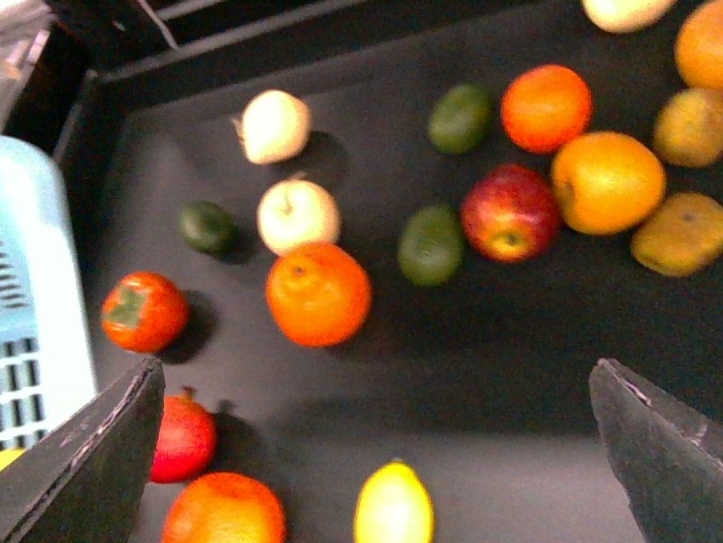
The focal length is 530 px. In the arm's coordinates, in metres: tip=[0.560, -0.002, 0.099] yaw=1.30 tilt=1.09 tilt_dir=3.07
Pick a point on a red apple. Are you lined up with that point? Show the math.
Red apple: at (510, 210)
Spot straight below the gripper: (504, 521)
Error right in the image ≈ 0.041 m
Error up in the image ≈ 0.229 m
Image right, in the arm's axes = (cos(yaw), sin(yaw)) = (cos(1.30), sin(1.30)) = (0.267, 0.964)
Image up, in the arm's axes = (-sin(yaw), cos(yaw)) = (-0.964, 0.267)
Move = error right · image right + error up · image up = 0.041 · (0.267, 0.964) + 0.229 · (-0.964, 0.267) = (-0.210, 0.101) m
New position = tip + move = (0.560, -0.002) + (-0.210, 0.101) = (0.350, 0.099) m
Distance to move = √((-0.210)² + 0.101²) = 0.233 m
Lined up (within 0.02 m)? 0.233 ≥ 0.02, so no
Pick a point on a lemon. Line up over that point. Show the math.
Lemon: at (395, 514)
Spot straight below the gripper: (504, 521)
Error right in the image ≈ -0.073 m
Error up in the image ≈ 0.004 m
Image right, in the arm's axes = (cos(yaw), sin(yaw)) = (cos(1.30), sin(1.30)) = (0.267, 0.964)
Image up, in the arm's axes = (-sin(yaw), cos(yaw)) = (-0.964, 0.267)
Move = error right · image right + error up · image up = -0.073 · (0.267, 0.964) + 0.004 · (-0.964, 0.267) = (-0.023, -0.069) m
New position = tip + move = (0.560, -0.002) + (-0.023, -0.069) = (0.537, -0.071) m
Distance to move = √((-0.023)² + (-0.069)²) = 0.073 m
Lined up to begin with (within 0.02 m)? 0.073 ≥ 0.02, so no
